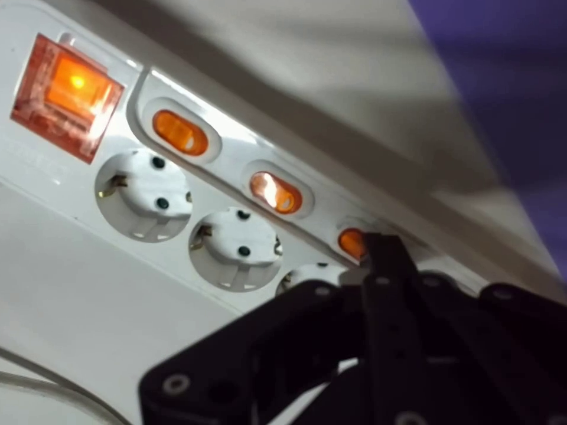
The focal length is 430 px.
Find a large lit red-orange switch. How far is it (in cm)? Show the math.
Pixel: (69, 97)
Edge pixels: (22, 78), (110, 119)
Size in pixels = sqrt((110 - 22)^2 + (119 - 78)^2) = 97 px
True size: about 3.3 cm
Distance = focal length * true size / size in pixels = 430 * 3.3 / 97 = 14.6 cm
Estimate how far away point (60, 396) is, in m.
0.272
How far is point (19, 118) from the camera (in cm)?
16.2
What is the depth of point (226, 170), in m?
0.169
